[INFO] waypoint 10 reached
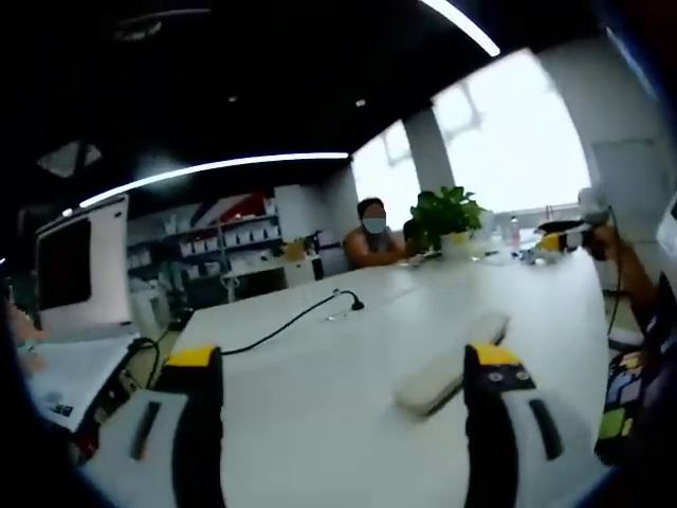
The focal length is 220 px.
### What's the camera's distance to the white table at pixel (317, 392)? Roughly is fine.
0.3 m

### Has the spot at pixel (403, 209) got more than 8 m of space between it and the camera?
no

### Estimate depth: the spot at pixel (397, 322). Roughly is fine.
0.5 m

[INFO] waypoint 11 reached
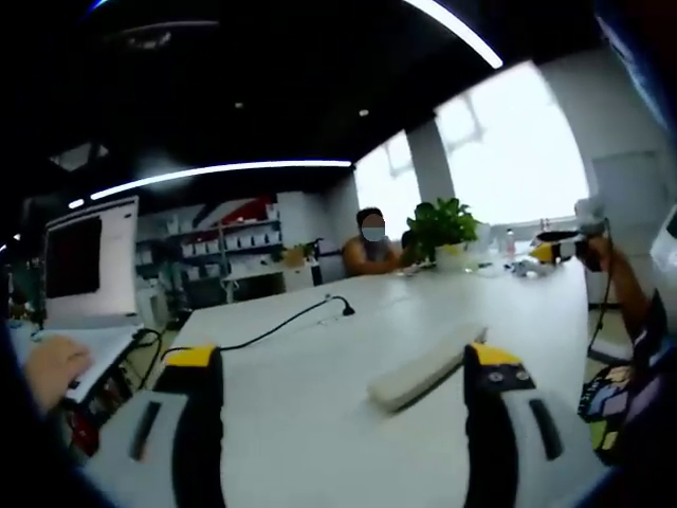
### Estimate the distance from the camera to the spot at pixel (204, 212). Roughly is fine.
4.3 m

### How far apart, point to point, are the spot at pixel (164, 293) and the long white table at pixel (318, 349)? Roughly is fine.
4.2 m

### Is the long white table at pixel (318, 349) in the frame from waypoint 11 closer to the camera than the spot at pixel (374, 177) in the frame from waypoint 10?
yes

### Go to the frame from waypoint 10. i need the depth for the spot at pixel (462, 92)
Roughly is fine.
2.1 m

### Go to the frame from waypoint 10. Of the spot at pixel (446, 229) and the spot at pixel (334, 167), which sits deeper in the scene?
the spot at pixel (334, 167)

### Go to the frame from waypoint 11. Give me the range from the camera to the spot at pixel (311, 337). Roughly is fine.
0.5 m

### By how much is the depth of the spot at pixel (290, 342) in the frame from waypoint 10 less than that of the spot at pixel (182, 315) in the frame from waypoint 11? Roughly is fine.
2.6 m

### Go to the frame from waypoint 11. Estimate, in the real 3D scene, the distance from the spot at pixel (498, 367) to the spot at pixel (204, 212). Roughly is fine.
5.5 m

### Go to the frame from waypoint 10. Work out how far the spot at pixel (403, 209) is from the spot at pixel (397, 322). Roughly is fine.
3.3 m

